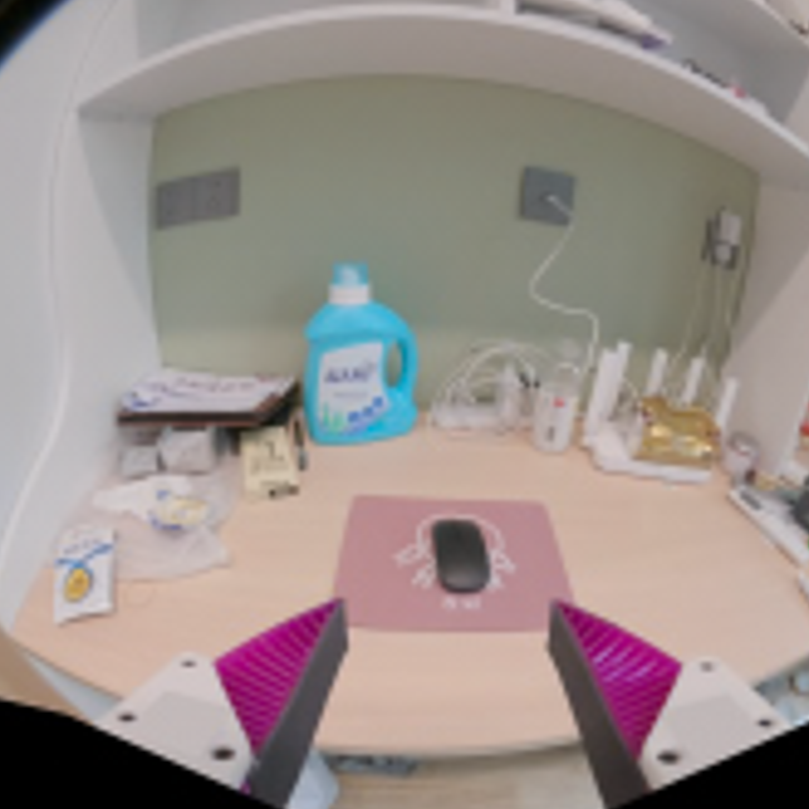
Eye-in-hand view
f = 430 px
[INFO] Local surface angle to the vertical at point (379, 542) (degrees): 89
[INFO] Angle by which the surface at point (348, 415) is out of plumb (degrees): 2
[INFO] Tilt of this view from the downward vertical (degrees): 64
